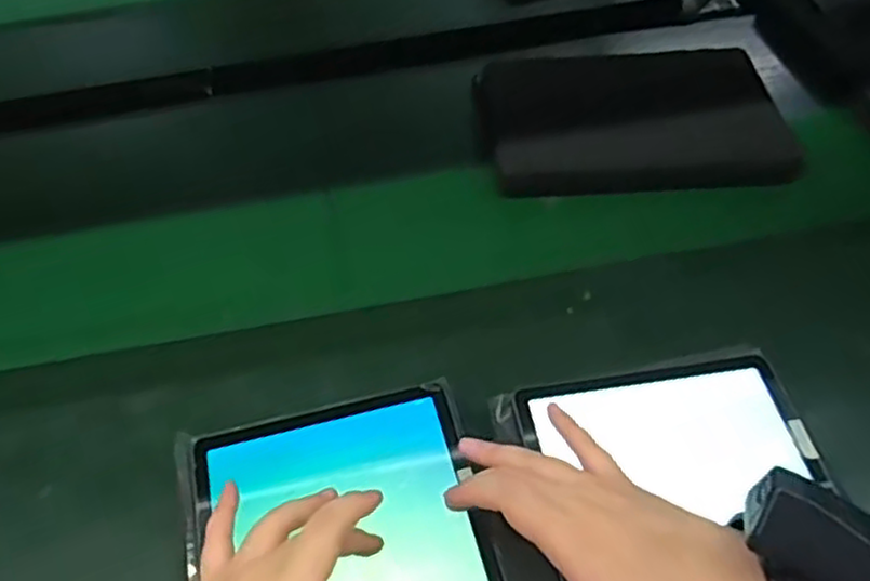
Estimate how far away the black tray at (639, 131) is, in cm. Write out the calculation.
Opposite edges: (479, 131), (783, 117)
Real size: about 27.0 cm
Size in pixels = sqrt((783 - 479)^2 + (131 - 117)^2) = 304 px
Focal length: about 740 px
Depth = focal length * real size / size in pixels = 740 * 27.0 / 304 = 65.7 cm
